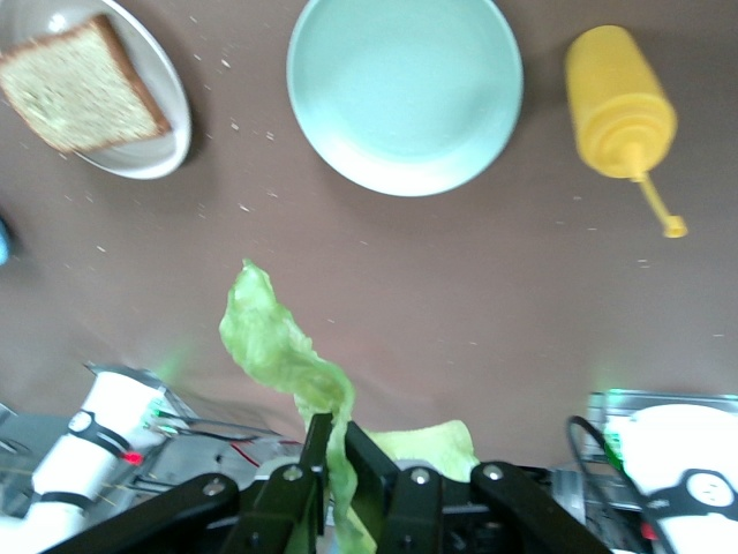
Which of the two, the spot at [377, 336] or the spot at [694, 342], is further from the camera?
(A) the spot at [377, 336]
(B) the spot at [694, 342]
A

Which of the two, the spot at [653, 97] or the spot at [653, 218], is further from the camera?
(A) the spot at [653, 218]
(B) the spot at [653, 97]
A

Which of the two, the spot at [633, 266] or the spot at [268, 509], is further from the camera?
(A) the spot at [268, 509]
(B) the spot at [633, 266]
B

